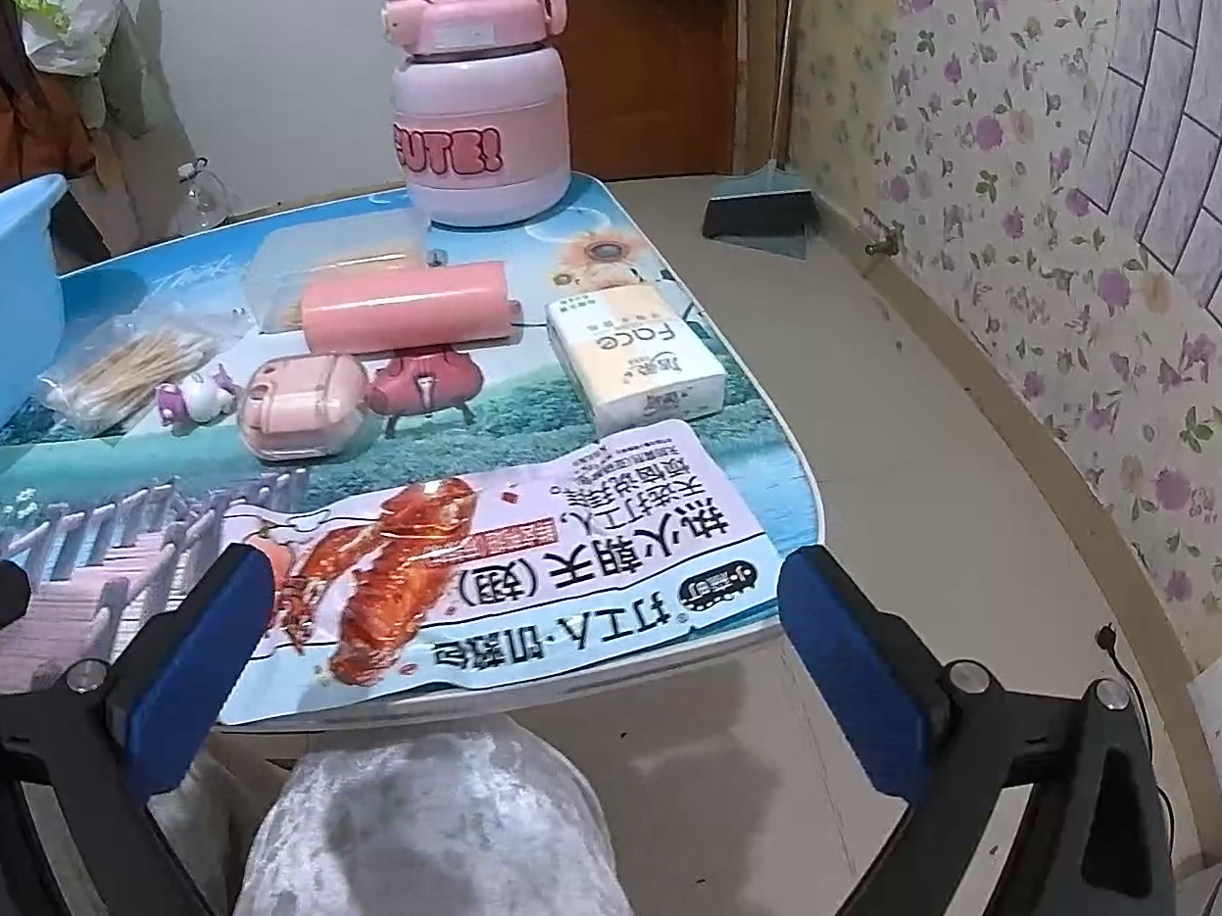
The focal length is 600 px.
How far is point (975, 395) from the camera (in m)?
0.92
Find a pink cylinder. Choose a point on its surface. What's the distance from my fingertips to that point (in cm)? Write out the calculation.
Where the fingertips would meet: at (529, 537), depth ≈ 12.9 cm
Pink cylinder: at (367, 312), depth ≈ 24.0 cm
Forward = object depth - fingertip depth = 24.0 - 12.9 = 11.1 cm
Right of the fingertips ≈ -6.6 cm
Down from the fingertips ≈ -6.1 cm
Straight-line distance = √(forward² + right² + down²) = √(11.1² + (-6.6)² + (-6.1)²) = 14.3 cm
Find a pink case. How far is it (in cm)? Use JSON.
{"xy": [303, 409], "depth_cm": 19.3}
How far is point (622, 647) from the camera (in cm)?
13.9
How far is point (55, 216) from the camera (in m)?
1.10
